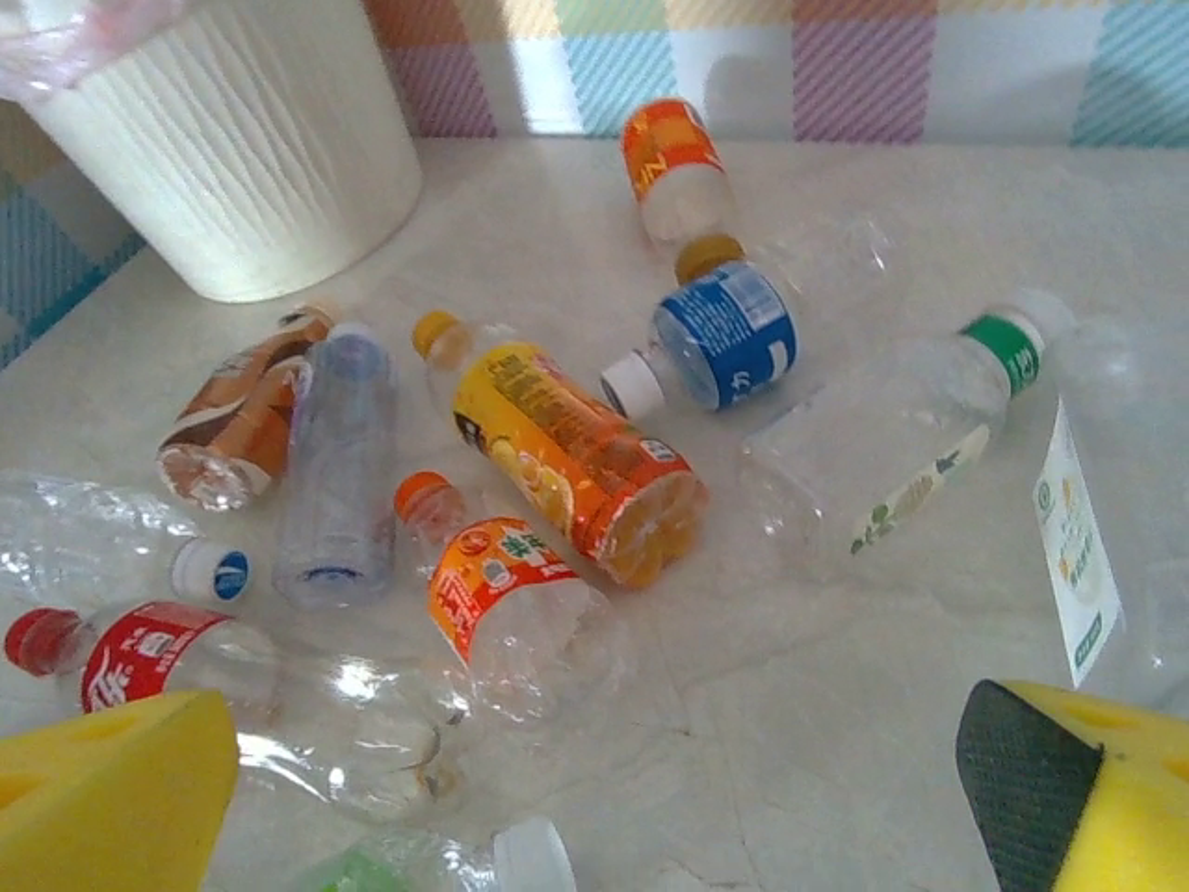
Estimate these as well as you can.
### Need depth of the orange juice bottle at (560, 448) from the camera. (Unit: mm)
Somewhere near 314mm.

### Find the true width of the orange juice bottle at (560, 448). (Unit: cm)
My estimate is 5.2cm.

